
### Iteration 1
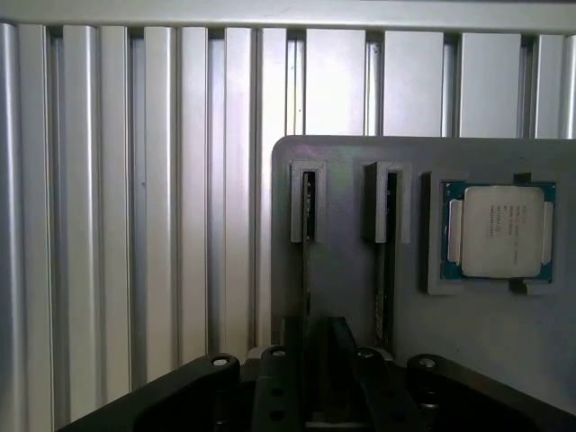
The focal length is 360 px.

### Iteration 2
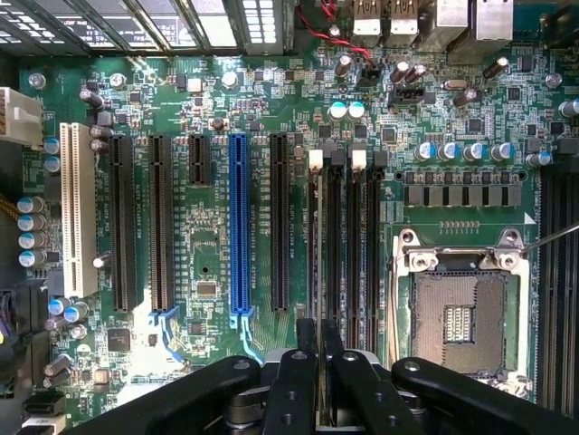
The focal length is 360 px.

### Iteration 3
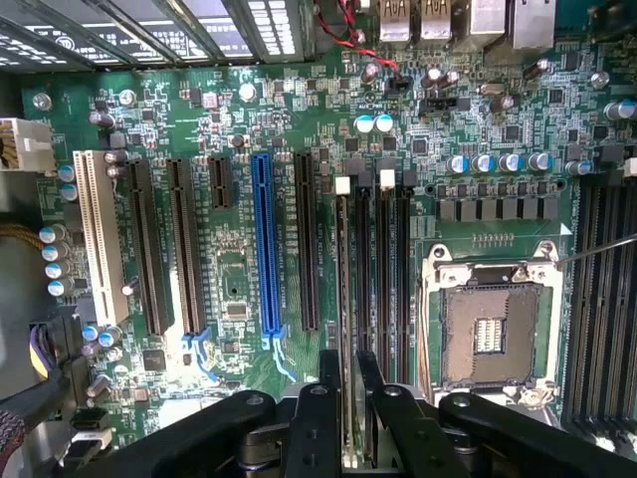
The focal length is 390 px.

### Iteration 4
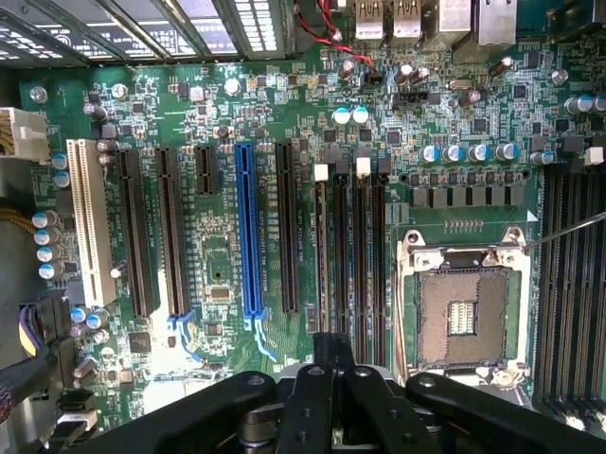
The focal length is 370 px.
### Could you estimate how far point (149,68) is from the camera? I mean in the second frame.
18.5 cm

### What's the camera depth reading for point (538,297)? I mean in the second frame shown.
19.1 cm

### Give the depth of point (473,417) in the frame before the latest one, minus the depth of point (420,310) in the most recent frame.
-11.5 cm

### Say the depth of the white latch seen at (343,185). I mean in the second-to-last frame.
18.0 cm

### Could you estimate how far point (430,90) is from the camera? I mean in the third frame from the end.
18.7 cm

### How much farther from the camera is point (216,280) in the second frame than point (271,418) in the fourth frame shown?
9.4 cm

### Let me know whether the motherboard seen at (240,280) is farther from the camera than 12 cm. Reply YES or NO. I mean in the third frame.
YES

